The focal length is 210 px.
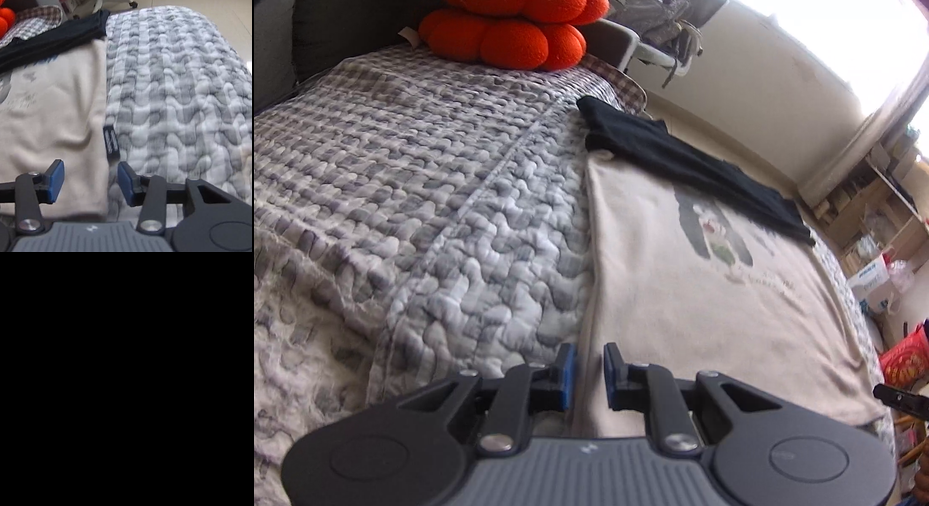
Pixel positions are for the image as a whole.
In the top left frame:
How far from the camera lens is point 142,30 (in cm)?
33.8

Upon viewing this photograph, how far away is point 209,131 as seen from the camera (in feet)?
0.607

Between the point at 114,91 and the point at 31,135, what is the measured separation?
113 mm

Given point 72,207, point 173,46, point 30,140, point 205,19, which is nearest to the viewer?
point 72,207

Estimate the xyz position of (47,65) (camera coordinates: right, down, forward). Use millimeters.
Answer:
(-138, -109, 340)

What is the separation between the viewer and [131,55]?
291mm

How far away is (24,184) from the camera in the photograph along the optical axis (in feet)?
0.262

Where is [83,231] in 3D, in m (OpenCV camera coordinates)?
(-0.012, 0.032, 0.056)

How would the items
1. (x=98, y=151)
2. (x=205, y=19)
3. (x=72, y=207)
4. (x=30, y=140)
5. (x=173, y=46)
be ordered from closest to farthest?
(x=72, y=207), (x=98, y=151), (x=30, y=140), (x=173, y=46), (x=205, y=19)

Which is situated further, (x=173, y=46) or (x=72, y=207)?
(x=173, y=46)

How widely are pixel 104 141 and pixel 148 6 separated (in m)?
1.611

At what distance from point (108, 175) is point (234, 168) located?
0.359 ft

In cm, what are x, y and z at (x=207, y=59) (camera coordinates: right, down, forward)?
(11.3, -8.7, 25.7)

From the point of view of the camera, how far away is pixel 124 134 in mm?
204

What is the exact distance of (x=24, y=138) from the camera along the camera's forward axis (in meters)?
0.230

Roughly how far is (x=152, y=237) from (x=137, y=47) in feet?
0.954

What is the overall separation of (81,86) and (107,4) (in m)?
1.736

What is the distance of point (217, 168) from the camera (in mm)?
161

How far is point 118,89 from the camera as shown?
249 mm

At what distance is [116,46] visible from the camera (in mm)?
316

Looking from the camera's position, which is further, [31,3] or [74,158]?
[31,3]

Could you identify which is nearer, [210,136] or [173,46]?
[210,136]

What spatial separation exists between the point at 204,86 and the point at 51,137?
0.597ft
